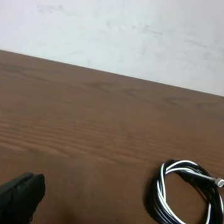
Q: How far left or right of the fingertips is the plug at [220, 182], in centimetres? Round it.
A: 12 centimetres right, roughly.
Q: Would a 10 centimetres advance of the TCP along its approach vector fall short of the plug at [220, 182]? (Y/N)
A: Y.
